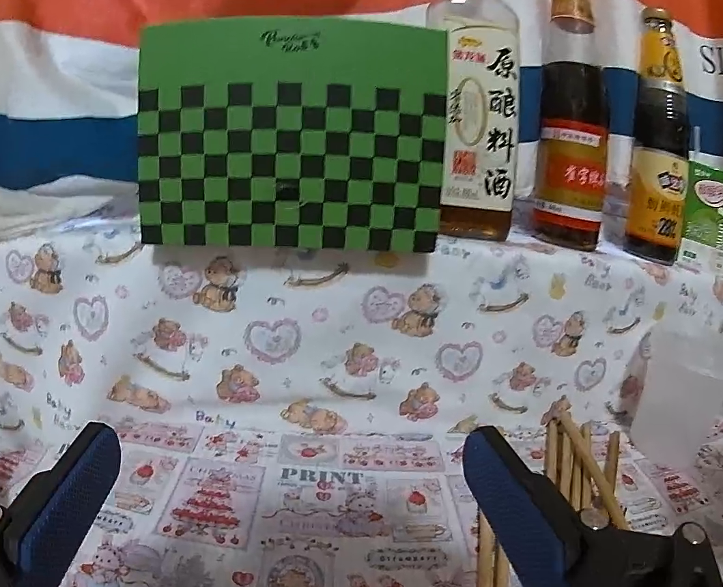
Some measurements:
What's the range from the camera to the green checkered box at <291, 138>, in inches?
~8.3 inches
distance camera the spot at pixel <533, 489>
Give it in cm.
~8.0 centimeters
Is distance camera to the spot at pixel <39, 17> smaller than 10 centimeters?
No
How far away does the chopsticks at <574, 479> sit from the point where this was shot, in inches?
~10.0 inches
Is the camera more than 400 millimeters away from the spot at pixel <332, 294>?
No
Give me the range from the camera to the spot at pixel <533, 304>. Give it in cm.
~28.9 centimeters
